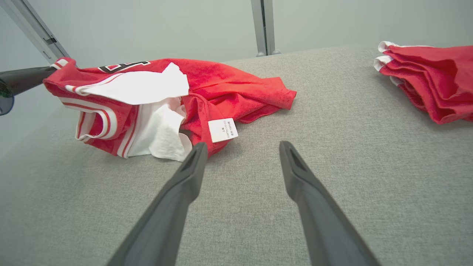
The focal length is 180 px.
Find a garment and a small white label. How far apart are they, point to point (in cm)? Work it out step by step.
Garment: pixel (432, 70), depth ≈ 20.4 cm
Small white label: pixel (222, 128), depth ≈ 22.1 cm
Difference across the image ≈ 26.0 cm
Depth difference = 22.1 − 20.4 = 1.7 cm
Distance = √(difference across the image² + depth difference²) = √(26.0² + 1.7²) = 26.1 cm
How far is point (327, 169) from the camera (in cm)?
20.1
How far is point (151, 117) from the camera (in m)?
0.241
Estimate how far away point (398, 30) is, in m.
0.656
